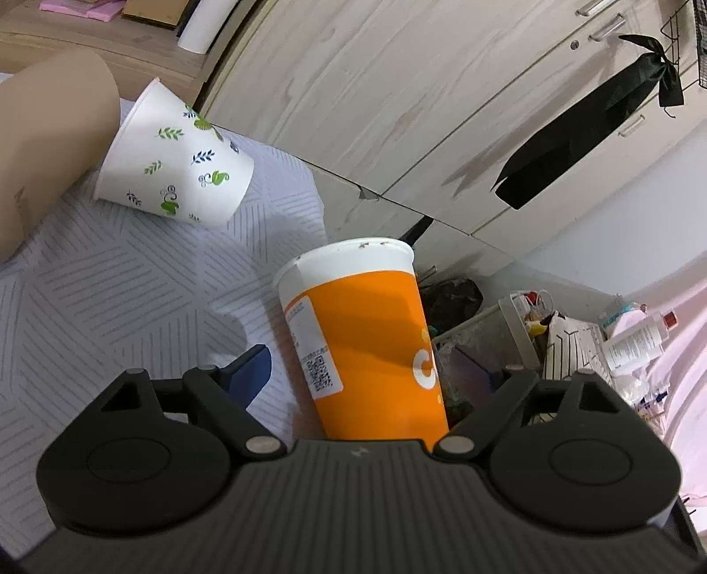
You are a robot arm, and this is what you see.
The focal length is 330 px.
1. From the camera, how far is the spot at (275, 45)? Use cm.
35.4 cm
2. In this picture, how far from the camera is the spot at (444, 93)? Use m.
0.471 m
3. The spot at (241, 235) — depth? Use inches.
8.3 in
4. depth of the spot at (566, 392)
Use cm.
7.6 cm
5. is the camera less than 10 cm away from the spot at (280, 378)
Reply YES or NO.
NO
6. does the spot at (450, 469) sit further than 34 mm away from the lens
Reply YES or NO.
YES
